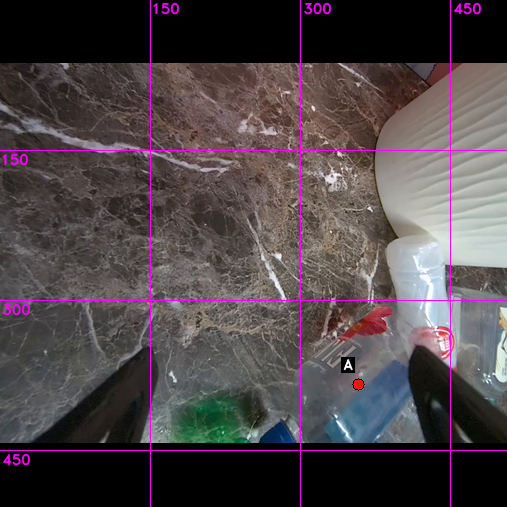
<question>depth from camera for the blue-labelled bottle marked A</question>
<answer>roughly 7.9 inches</answer>
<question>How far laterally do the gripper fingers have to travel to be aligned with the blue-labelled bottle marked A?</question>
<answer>right 2.3 inches</answer>
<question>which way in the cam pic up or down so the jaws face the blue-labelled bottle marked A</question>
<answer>down</answer>
